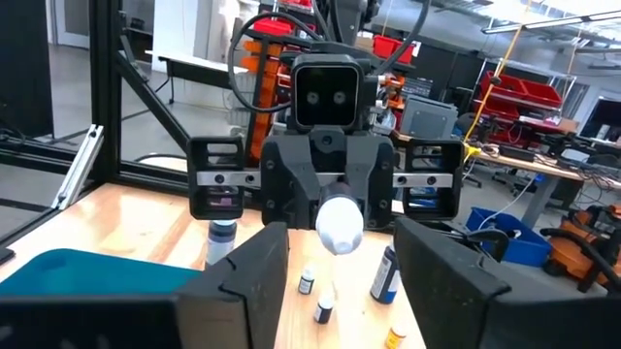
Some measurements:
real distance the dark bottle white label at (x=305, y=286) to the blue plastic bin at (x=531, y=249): 258.3 cm
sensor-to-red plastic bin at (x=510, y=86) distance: 427.8 cm
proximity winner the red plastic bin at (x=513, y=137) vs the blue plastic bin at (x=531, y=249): The blue plastic bin
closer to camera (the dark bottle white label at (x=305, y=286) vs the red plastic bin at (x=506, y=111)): The dark bottle white label
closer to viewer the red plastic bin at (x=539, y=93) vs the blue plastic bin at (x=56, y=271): The blue plastic bin
